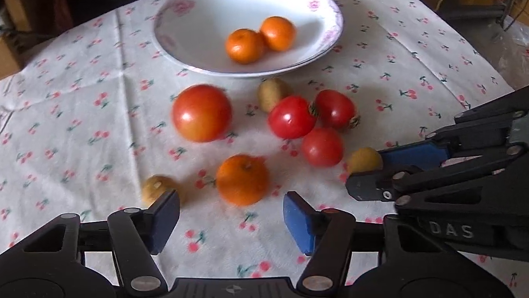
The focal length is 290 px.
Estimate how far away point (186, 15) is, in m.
0.30
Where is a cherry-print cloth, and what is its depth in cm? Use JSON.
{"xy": [74, 131], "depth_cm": 23.2}
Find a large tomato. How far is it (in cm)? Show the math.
Pixel: (202, 110)
Edges: (171, 113), (231, 113)
Size in pixels = 231 - 171 = 60 px
True size ≈ 4.1 cm
Distance from the camera = focal length × true size / size in pixels = 290 × 4.1 / 60 = 19.8 cm
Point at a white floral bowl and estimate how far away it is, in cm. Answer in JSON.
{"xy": [194, 23], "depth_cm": 29.6}
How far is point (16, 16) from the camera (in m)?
0.29
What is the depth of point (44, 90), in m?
0.27
